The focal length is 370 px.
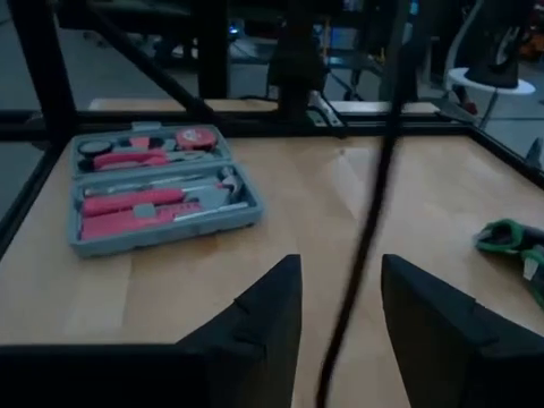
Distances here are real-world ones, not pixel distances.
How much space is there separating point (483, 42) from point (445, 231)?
5.656ft

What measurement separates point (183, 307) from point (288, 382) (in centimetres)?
27.4

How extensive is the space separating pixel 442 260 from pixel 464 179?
22.3 centimetres

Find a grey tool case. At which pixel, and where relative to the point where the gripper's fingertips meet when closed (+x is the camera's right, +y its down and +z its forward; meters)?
[162, 194], offset (-0.149, -0.030, 0.342)

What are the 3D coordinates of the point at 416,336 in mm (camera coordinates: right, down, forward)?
(31, 28, 76)

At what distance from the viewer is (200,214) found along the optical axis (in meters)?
0.414

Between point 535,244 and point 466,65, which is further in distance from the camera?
point 466,65

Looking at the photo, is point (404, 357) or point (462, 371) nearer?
point (462, 371)

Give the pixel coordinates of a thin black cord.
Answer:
(368,227)

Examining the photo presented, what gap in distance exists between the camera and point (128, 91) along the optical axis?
8.993 feet

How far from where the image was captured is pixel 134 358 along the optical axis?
0.036m

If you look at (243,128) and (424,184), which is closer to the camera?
(424,184)

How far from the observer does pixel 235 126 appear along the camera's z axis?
2.060ft

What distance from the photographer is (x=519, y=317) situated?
340mm

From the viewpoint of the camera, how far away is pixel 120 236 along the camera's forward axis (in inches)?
14.88

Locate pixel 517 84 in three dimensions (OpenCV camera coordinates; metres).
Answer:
(1.168, -0.571, 1.638)

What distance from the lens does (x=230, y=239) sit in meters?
0.416

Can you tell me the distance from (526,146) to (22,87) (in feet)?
12.686

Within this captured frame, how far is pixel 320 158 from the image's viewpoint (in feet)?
1.944
